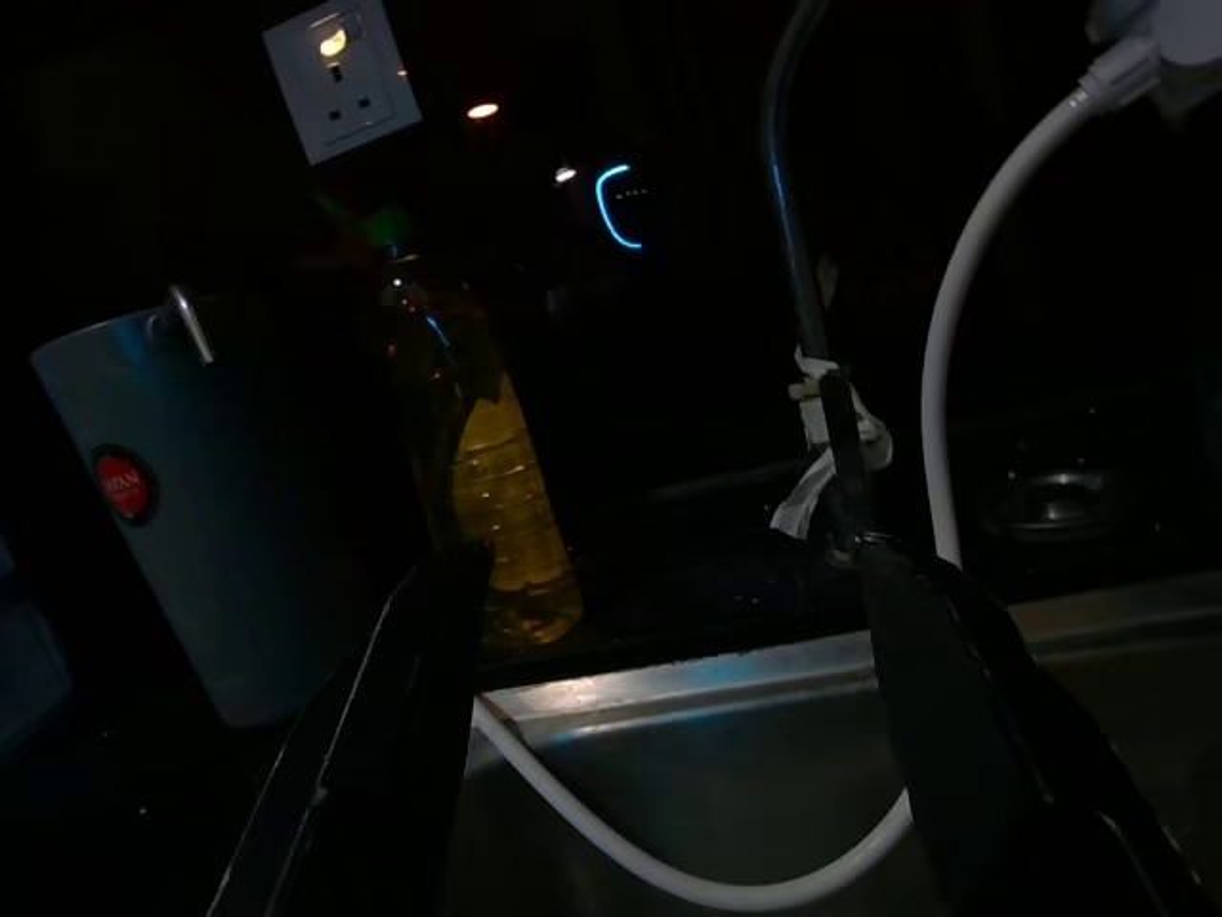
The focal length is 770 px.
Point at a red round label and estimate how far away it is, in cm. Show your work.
Pixel: (125, 482)
Edges: (105, 453), (146, 515)
Size in pixels = √((146 - 105)² + (515 - 453)²) = 74 px
Physical size ≈ 4.0 cm
Distance = focal length × physical size / size in pixels = 770 × 4.0 / 74 = 41.6 cm
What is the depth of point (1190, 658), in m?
0.342
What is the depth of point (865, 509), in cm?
37.6
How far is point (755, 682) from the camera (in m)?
0.395
